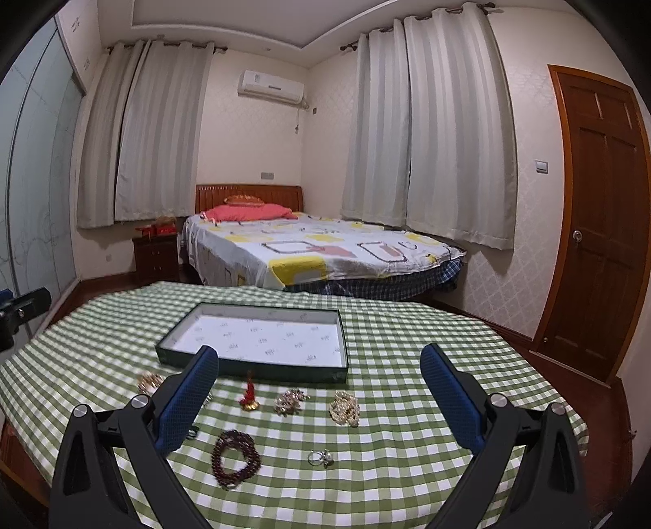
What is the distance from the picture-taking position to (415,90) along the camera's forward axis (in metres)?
1.524

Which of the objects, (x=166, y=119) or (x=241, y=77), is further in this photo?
(x=241, y=77)

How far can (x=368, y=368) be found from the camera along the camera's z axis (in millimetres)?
411

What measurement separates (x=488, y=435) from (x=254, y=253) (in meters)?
0.917

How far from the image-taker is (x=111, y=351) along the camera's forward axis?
0.360 meters

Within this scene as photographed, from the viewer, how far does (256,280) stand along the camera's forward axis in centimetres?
84.7

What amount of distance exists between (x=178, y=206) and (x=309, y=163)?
1695 millimetres

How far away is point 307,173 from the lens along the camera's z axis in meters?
3.020

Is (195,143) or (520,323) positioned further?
(195,143)

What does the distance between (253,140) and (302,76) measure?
122.6cm

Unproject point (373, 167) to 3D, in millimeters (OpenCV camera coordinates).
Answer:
(500, -999, 2025)

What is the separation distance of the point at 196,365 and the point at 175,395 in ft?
0.065

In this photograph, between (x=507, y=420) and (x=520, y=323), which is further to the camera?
(x=520, y=323)

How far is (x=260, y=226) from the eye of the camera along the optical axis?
1851 millimetres

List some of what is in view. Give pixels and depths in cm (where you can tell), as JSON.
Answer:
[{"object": "wooden door", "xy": [598, 228]}, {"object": "ring", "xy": [320, 457]}, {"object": "red tassel charm", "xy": [249, 393], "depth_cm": 32.4}, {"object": "dark red bead bracelet", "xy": [235, 457]}]

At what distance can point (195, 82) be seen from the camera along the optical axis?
1842 mm

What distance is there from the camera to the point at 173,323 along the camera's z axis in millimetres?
507

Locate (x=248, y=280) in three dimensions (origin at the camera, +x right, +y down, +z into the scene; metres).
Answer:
(-0.260, 0.006, 0.923)
